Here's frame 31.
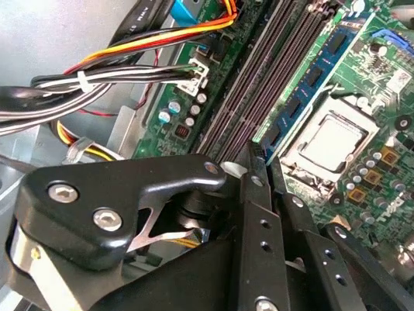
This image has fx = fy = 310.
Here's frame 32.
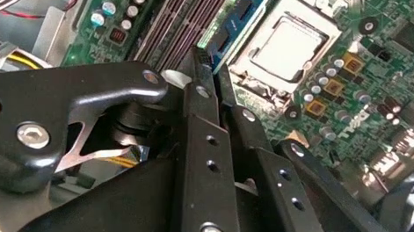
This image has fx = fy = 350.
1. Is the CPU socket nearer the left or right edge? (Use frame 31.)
right
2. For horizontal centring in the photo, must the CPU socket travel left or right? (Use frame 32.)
left
